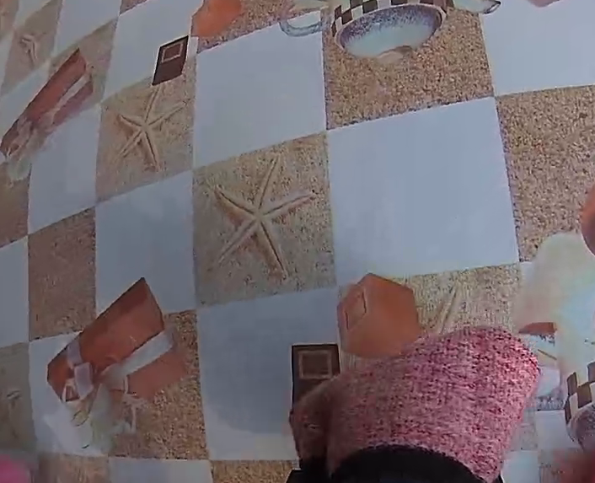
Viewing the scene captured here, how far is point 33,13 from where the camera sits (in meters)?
0.350

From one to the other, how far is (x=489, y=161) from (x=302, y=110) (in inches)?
3.17

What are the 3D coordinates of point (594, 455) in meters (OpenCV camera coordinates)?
(0.096, 0.067, 0.137)

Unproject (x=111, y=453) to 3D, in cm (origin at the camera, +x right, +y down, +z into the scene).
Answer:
(-9.6, 9.8, 23.1)

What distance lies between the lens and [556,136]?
0.538 ft

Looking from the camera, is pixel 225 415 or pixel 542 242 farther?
pixel 225 415

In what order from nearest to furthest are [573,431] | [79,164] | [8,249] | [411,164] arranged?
[573,431], [411,164], [79,164], [8,249]

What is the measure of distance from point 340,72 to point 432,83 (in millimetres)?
40

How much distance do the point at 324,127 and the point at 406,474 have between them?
0.493 feet

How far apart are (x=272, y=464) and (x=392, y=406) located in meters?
0.109

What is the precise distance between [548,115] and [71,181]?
0.795ft

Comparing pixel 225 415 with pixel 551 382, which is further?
pixel 225 415

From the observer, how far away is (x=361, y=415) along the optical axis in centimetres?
10.2

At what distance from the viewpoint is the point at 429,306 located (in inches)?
6.83

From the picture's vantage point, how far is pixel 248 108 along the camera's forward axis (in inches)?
8.92

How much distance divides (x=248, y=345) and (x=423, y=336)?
71 millimetres

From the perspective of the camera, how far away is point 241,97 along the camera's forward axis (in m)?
0.230

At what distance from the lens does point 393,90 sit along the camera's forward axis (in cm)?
19.6

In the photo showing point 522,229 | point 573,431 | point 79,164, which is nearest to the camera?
point 573,431

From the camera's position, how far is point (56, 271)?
0.271m

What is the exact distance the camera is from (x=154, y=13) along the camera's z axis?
0.899ft

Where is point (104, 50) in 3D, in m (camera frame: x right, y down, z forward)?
(-0.120, -0.120, 0.289)

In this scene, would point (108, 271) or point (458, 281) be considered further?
point (108, 271)
